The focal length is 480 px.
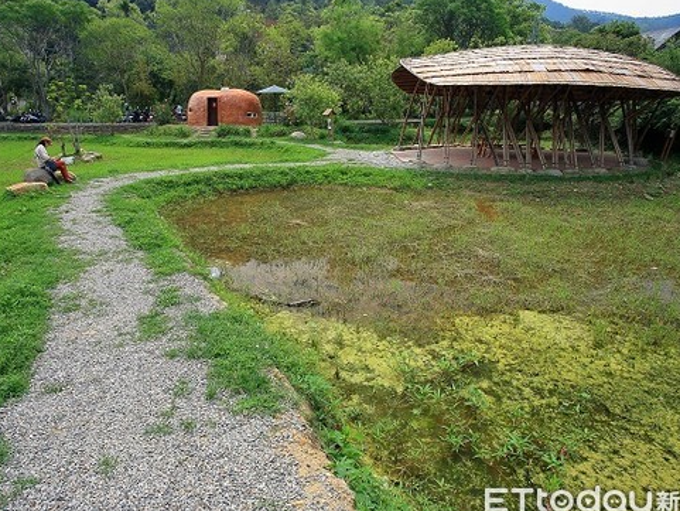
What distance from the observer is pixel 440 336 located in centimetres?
758

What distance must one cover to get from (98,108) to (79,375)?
2731cm

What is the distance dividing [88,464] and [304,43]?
55990mm

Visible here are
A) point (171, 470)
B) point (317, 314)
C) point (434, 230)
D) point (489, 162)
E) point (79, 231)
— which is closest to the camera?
point (171, 470)

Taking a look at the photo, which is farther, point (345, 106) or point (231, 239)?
point (345, 106)

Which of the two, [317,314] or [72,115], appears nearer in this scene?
[317,314]

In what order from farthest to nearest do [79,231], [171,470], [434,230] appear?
1. [434,230]
2. [79,231]
3. [171,470]

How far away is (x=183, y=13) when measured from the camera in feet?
133

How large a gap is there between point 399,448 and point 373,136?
27809 millimetres

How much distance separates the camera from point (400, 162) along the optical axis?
20961 millimetres

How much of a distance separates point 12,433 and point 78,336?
6.53 ft

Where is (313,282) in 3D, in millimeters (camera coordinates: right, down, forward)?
(-544, 533, 9513)

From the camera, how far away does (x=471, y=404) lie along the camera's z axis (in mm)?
5934

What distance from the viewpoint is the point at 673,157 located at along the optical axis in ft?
75.0

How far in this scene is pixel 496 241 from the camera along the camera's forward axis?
39.0ft

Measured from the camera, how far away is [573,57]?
61.4 feet

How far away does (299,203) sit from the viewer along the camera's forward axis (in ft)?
50.8

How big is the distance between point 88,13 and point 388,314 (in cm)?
4084

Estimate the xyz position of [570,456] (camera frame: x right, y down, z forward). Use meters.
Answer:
(2.42, 2.11, 5.20)

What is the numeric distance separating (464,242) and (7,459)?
9920 millimetres

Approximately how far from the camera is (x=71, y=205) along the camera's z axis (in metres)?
12.6

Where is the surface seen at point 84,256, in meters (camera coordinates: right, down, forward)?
(-5.01, 0.03, 9.13)

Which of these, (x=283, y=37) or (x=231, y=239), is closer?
(x=231, y=239)
